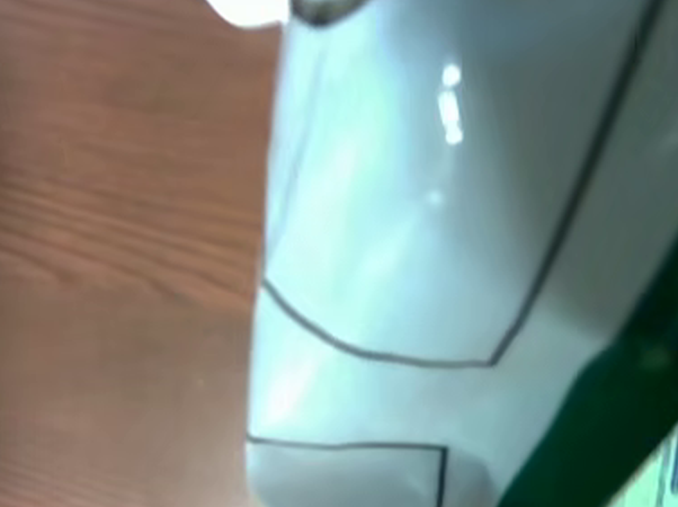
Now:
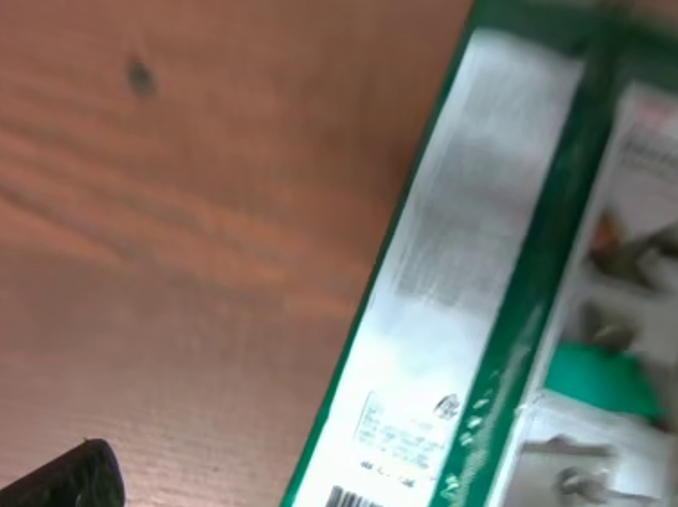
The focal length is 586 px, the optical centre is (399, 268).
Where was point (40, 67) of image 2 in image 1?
[219, 201]
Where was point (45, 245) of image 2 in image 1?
[235, 308]
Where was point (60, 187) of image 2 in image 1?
[239, 273]
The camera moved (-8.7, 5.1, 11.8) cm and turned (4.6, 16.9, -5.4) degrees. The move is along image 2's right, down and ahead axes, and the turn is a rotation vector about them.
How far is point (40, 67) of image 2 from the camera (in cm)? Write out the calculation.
Match in image 1: (219, 201)
Lens distortion: small
Corrected for the turn = (219, 201) rotated by (-4.6, -16.9, 5.4) degrees = (13, 214)
Shift in y = 214 - 67 = 147 px
Pixels from centre = 214 - 268 = -54 px
Depth = (focal length * move down - pixels from centre * move ahead) / shift = (586 * 5.1 - (-54) * 11.8) / 147 = (2988.6 - (-637.2)) / 147 = 3625.8 / 147 = 24.7 cm
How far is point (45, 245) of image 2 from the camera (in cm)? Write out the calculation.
Match in image 1: (235, 308)
Lens distortion: small
Corrected for the turn = (235, 308) rotated by (-4.6, -16.9, 5.4) degrees = (17, 338)
Shift in y = 338 - 245 = 93 px
Pixels from centre = 338 - 268 = 70 px
Depth = (focal length * move down - pixels from centre * move ahead) / shift = (586 * 5.1 - 70 * 11.8) / 93 = (2988.6 - 826) / 93 = 2162.6 / 93 = 23.3 cm
